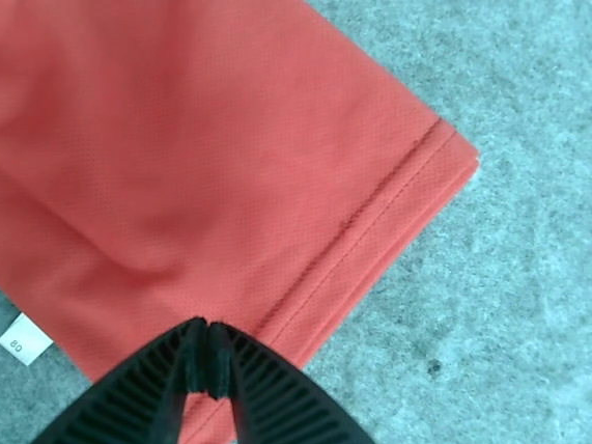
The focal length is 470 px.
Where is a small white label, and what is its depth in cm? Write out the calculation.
Location: (25, 338)
Edge pixels: (9, 327), (39, 355)
Apparent span = sqrt((39 - 9)^2 + (355 - 327)^2) = 41 px
Actual span ≈ 1.5 cm
Depth = focal length * actual span / apparent span = 470 * 1.5 / 41 = 17.2 cm
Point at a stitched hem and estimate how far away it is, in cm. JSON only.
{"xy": [385, 202], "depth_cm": 16.8}
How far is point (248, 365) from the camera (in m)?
0.102
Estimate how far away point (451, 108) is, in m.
0.182
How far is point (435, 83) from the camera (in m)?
0.182
